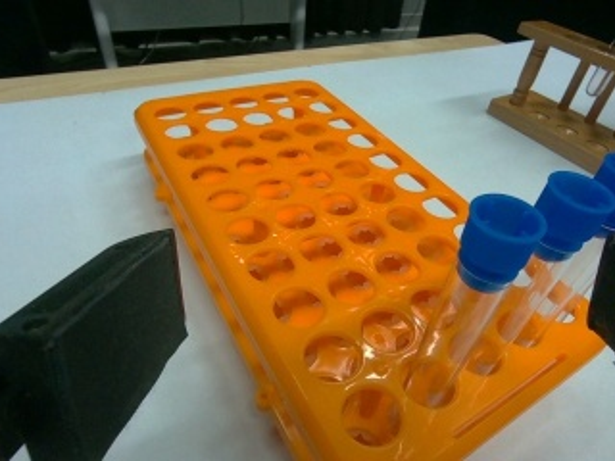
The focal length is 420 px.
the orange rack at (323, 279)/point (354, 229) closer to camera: The orange rack at (323, 279)
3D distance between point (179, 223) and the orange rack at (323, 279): 0.094 m
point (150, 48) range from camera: 2.012 m
